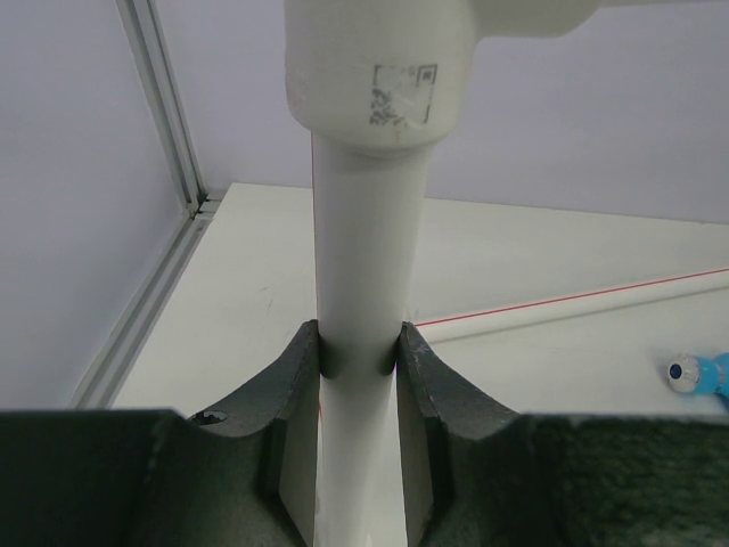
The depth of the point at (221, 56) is 21.1 in.
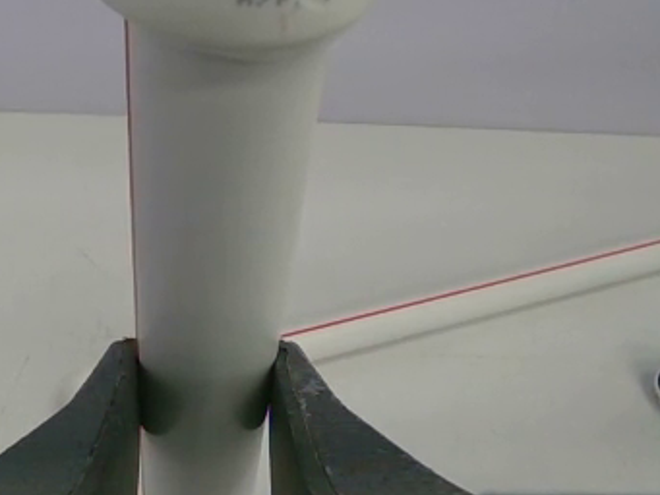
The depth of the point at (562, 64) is 25.7 in.
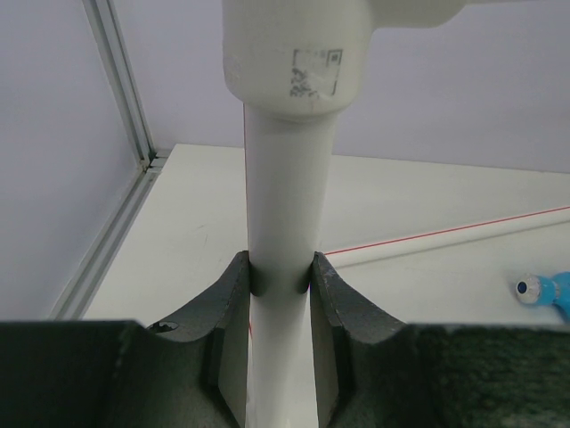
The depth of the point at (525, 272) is 18.7 in.
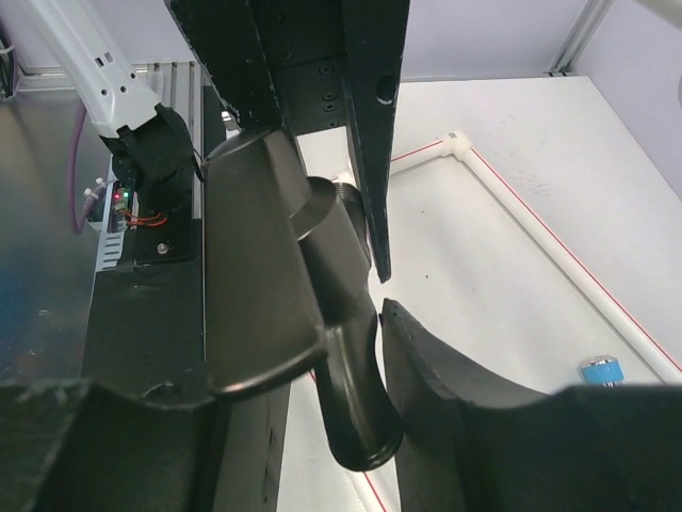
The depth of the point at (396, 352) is 4.4 in.
